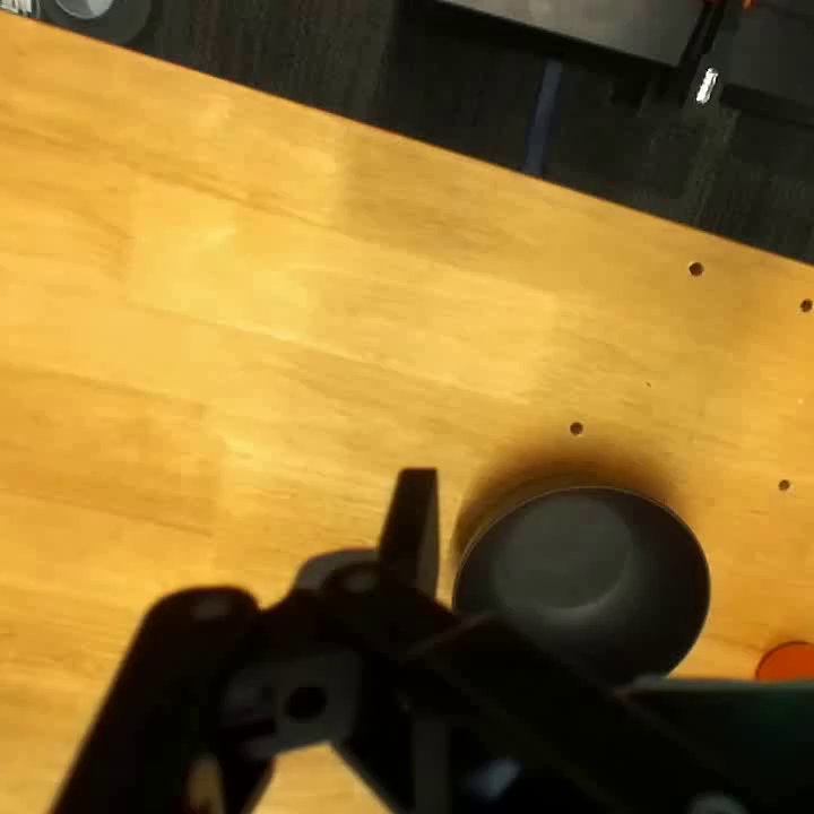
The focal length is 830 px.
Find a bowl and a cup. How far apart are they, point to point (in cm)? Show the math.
Bowl: at (574, 560), depth ≈ 60.3 cm
Cup: at (795, 661), depth ≈ 63.1 cm
Offset in the image plane ≈ 18.9 cm
Depth offset = 63.1 - 60.3 = 2.8 cm
Total distance = sqrt(offset in the image plane^2 + depth offset^2) = sqrt(18.9^2 + 2.8^2) = 19.1 cm
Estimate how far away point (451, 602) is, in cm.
59.6
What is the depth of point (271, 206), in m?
0.51
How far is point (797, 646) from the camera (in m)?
0.64
